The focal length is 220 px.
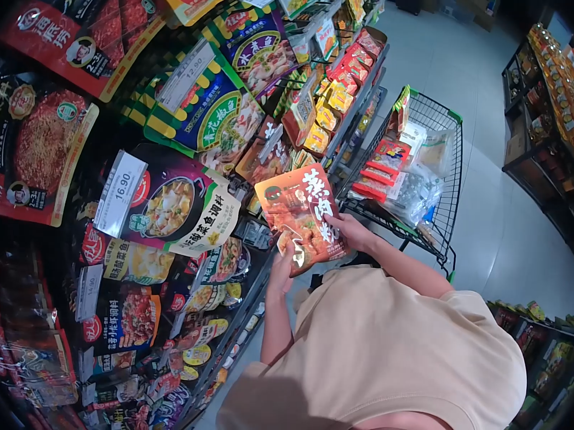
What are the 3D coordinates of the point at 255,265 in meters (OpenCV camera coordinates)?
(-0.136, 0.219, 0.939)

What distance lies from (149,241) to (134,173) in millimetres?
207

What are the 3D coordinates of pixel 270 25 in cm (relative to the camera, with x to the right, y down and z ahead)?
(-3.3, -40.0, 33.5)

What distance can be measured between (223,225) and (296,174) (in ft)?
0.78

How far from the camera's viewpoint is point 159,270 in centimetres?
46.3

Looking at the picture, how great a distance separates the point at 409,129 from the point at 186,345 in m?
1.45

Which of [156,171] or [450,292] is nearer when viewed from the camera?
[156,171]

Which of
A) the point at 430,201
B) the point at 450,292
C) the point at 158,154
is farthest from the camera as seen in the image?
the point at 430,201

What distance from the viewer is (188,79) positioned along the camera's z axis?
22.0 cm

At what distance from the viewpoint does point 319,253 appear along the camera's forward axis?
0.57 m

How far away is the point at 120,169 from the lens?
193 millimetres

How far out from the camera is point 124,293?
1.334ft

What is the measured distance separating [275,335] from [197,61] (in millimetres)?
576

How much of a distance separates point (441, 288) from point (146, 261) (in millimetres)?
653

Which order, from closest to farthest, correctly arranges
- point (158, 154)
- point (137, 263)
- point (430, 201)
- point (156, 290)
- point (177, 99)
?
point (177, 99) < point (158, 154) < point (137, 263) < point (156, 290) < point (430, 201)

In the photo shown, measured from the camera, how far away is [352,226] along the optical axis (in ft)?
1.76

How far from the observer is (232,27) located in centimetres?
29.7

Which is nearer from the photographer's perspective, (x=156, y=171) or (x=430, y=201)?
(x=156, y=171)

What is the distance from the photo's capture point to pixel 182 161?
33.4cm

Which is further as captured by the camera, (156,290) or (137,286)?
(156,290)

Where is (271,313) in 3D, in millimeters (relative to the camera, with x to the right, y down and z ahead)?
(-39, 248, 515)

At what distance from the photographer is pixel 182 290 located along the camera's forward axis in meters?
0.58

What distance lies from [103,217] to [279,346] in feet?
1.55
